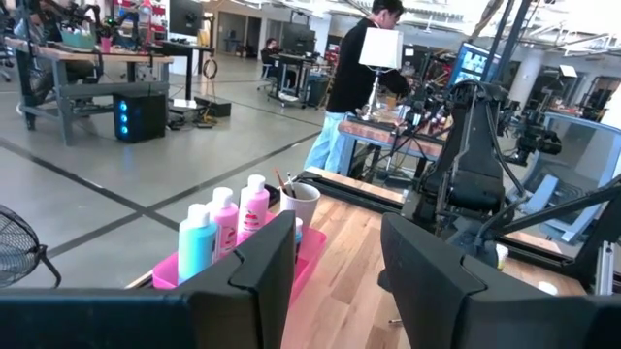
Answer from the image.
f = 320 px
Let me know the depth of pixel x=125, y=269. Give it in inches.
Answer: 65.0in
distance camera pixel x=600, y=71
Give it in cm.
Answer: 404.7cm
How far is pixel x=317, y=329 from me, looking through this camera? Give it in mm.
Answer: 474mm
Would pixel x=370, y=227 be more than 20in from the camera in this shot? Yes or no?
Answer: Yes
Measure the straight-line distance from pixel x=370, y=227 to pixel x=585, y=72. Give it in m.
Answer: 5.046m
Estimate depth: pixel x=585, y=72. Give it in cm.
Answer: 411.9cm
